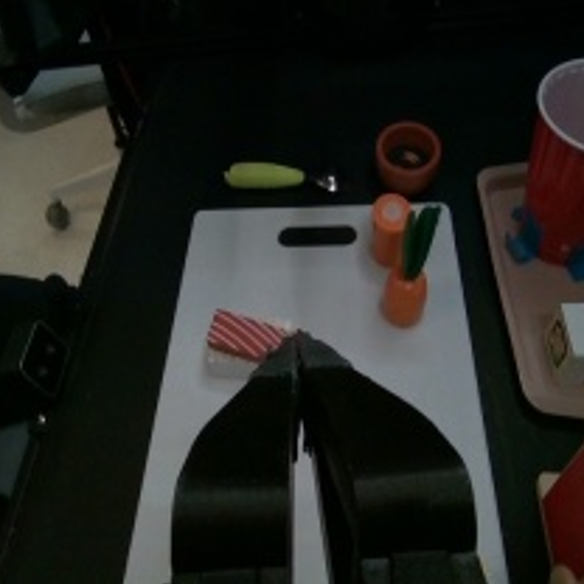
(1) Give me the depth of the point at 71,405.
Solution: 39.0 cm
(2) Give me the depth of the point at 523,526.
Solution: 31.7 cm
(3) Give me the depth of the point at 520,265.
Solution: 43.1 cm
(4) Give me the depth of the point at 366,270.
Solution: 44.0 cm
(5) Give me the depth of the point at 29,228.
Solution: 153.8 cm
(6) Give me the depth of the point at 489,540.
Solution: 31.3 cm
